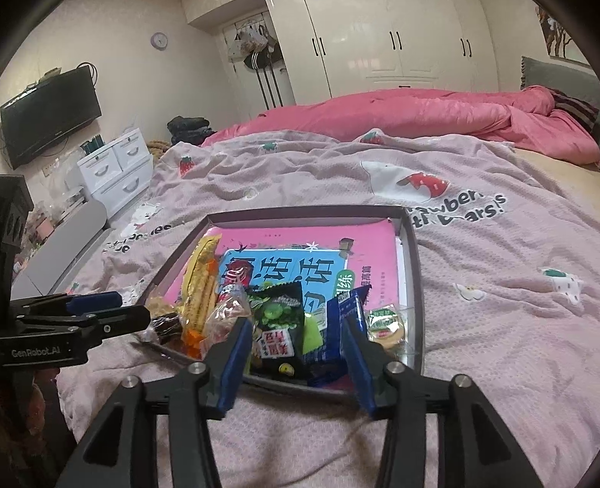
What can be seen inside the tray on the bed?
The tray holds several packaged snacks, including a black packet, a blue packet and a yellow one, along with pink and blue printed books or sheets.
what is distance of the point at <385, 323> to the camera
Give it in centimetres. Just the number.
16.3
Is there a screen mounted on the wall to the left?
Yes, a dark flat screen is mounted on the left wall.
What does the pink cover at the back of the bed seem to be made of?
It seems to be made of soft fabric.
